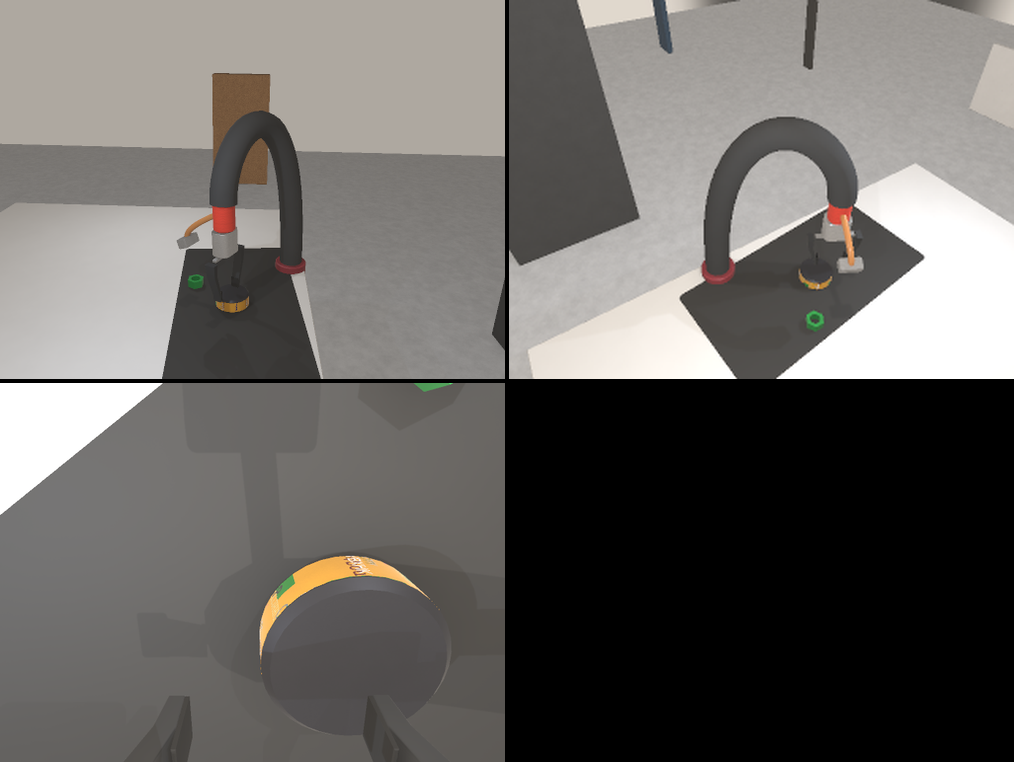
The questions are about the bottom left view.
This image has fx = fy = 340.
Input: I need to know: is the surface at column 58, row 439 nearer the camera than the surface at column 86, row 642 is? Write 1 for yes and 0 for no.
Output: 1
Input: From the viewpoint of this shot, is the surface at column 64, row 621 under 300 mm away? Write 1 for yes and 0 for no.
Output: 1
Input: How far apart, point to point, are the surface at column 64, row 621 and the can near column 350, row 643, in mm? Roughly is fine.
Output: 147
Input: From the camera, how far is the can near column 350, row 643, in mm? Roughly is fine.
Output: 143
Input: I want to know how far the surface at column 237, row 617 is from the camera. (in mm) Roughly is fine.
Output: 179
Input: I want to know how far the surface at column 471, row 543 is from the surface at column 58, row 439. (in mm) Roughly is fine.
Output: 196
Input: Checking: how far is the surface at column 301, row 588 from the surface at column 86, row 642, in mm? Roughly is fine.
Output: 123
